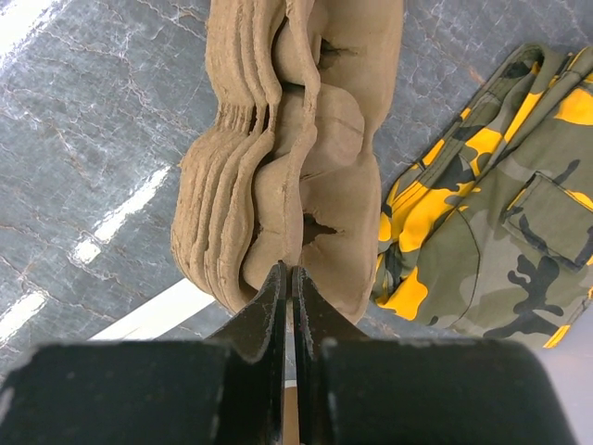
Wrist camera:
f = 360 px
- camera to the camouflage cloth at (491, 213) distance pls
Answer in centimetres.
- Its depth is about 33.1 centimetres.
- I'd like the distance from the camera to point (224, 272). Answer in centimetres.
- Point (224, 272) sits about 17.2 centimetres away.
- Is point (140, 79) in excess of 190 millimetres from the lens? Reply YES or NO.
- YES
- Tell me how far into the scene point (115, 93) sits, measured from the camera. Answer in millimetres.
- Close to 258 millimetres.
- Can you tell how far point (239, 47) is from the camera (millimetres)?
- It's 178 millimetres away.
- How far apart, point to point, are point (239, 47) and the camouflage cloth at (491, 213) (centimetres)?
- My estimate is 26.9 centimetres.
